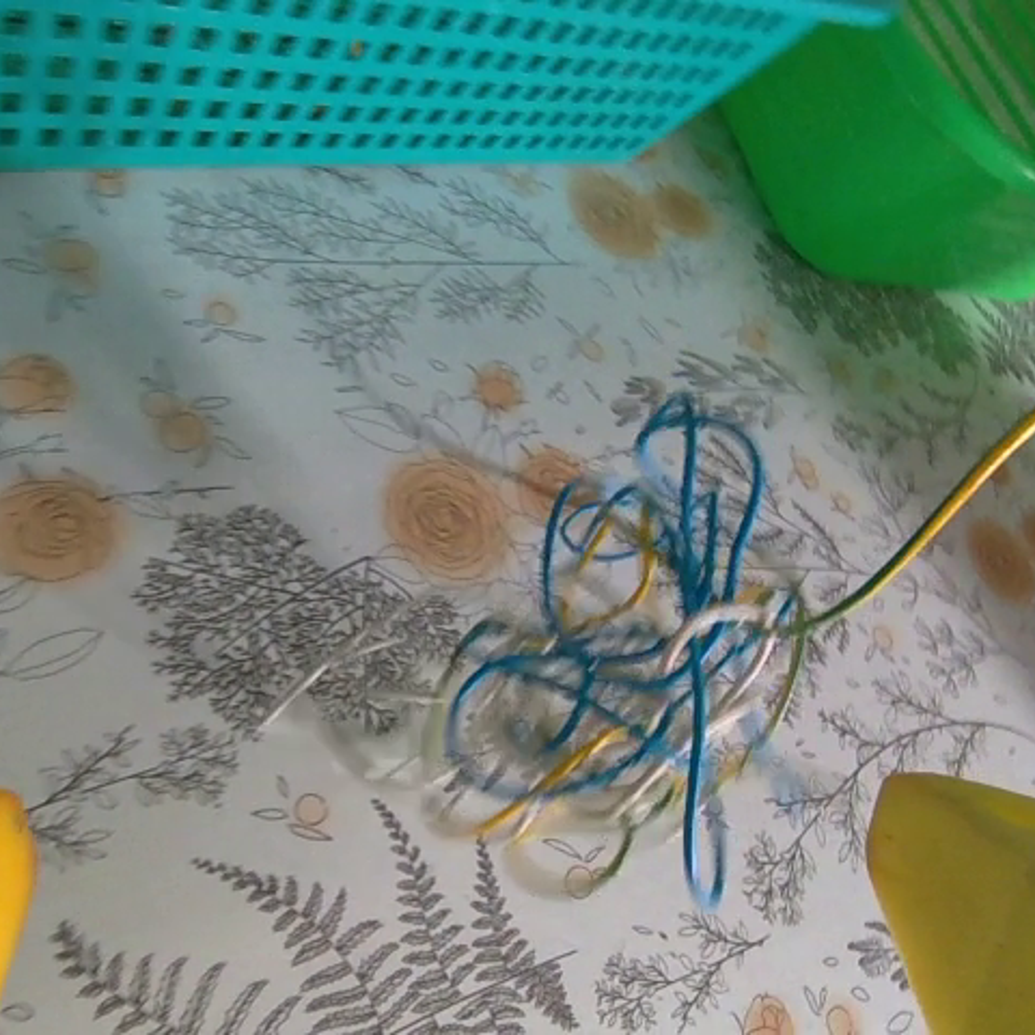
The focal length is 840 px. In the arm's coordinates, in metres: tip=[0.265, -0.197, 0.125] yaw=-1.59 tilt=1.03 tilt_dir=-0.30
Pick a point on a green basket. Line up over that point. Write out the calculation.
Green basket: pixel (930, 149)
Going straight down, the gripper lands at: (236, 909)
Error right in the image ≈ 0.209 m
Error up in the image ≈ 0.252 m
Image right, in the arm's axes = (cos(yaw), sin(yaw)) = (cos(-1.59), sin(-1.59)) = (-0.019, -1.000)
Image up, in the arm's axes = (-sin(yaw), cos(yaw)) = (1.000, -0.019)
Move = error right × image right + error up × image up = 0.209 × (-0.019, -1.000) + 0.252 × (1.000, -0.019) = (0.248, -0.214) m
Goal = tip + move = (0.265, -0.197) + (0.248, -0.214) = (0.513, -0.411) m
Distance to move = √(0.248² + (-0.214)²) = 0.328 m
Lined up already (within 0.02 m)? 0.328 ≥ 0.02, so no
